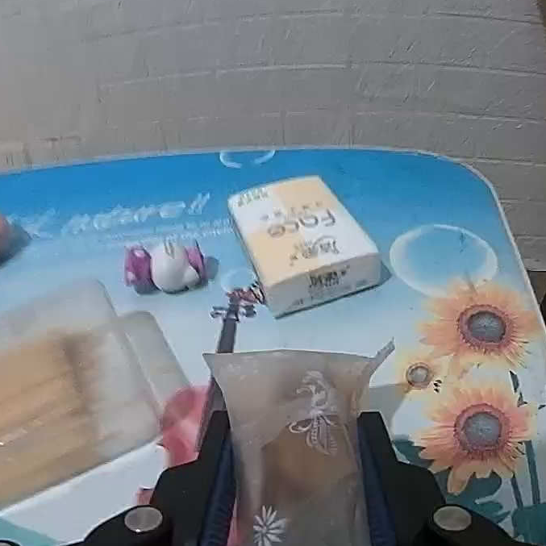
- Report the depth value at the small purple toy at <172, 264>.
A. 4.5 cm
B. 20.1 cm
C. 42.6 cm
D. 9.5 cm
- B
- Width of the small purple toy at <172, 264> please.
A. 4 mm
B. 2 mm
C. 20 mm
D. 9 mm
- C
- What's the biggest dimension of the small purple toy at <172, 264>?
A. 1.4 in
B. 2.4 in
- A
